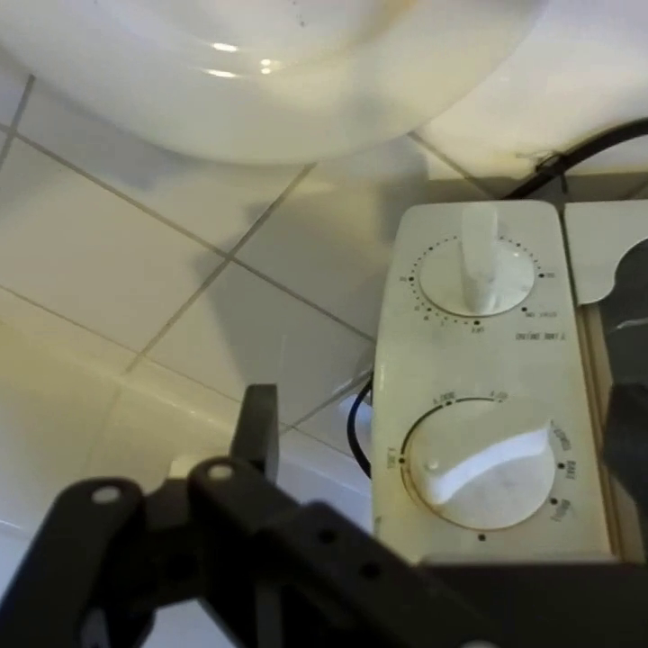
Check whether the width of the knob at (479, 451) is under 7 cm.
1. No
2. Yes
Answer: 2
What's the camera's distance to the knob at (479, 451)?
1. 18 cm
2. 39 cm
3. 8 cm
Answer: 1
